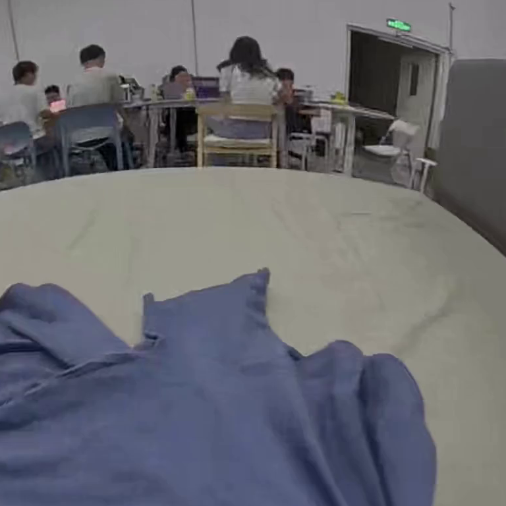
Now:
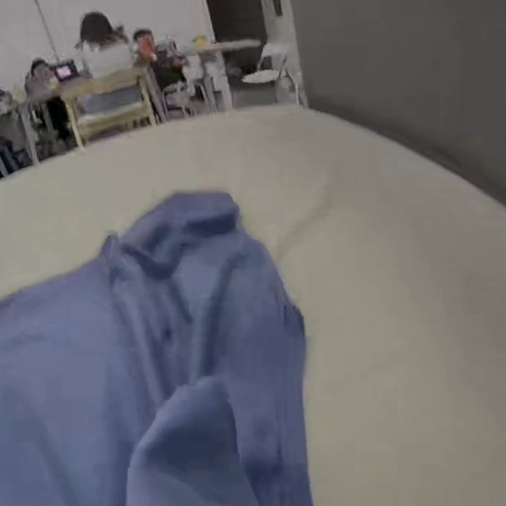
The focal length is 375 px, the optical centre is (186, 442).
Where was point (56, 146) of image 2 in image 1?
[172, 155]
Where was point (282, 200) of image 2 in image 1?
[411, 289]
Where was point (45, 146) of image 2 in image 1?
[162, 151]
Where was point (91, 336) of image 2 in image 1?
[234, 354]
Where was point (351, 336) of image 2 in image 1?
[460, 432]
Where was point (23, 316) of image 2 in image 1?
[159, 310]
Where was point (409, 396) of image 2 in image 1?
[496, 496]
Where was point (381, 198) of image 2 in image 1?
[492, 315]
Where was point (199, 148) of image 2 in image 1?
[334, 210]
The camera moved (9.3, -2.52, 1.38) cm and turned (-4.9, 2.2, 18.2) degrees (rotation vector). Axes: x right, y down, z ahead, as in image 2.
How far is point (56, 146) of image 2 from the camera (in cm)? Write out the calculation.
Match in image 1: (172, 155)
Lens distortion: too large to triangulate
Depth by eye ≈ 299.4 cm
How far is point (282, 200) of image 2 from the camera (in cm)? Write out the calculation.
Match in image 1: (411, 289)
Lens distortion: too large to triangulate
Depth by eye ≈ 44.3 cm
